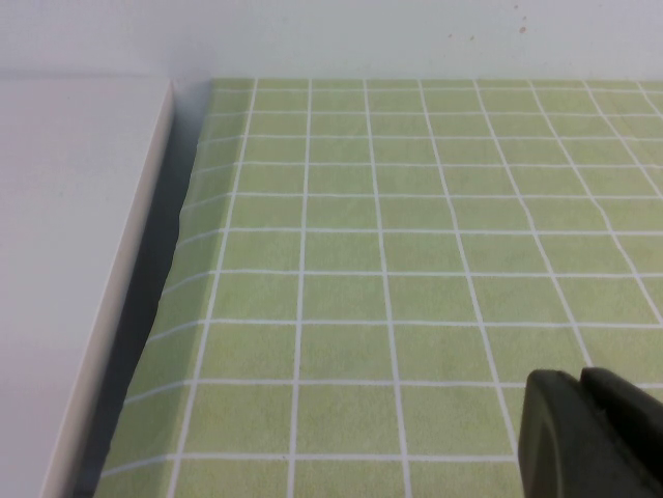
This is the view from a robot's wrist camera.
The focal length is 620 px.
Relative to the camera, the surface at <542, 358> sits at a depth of 31.6 cm.
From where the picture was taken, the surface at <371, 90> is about 54.9 cm away.
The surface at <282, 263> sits 37.1 cm from the camera.
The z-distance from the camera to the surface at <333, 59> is 55.8 cm.
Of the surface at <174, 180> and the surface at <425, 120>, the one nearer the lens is the surface at <425, 120>.
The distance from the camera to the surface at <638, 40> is 54.6 cm.
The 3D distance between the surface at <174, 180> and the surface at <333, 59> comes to 18.6 cm.
